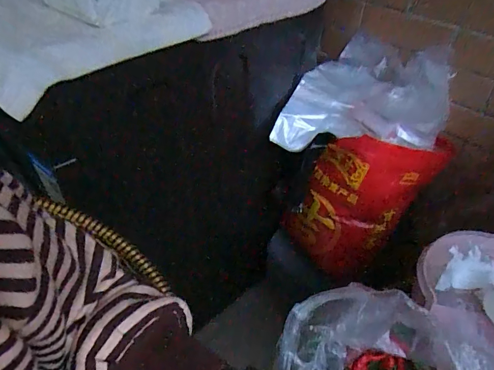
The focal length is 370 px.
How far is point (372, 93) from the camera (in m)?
0.702
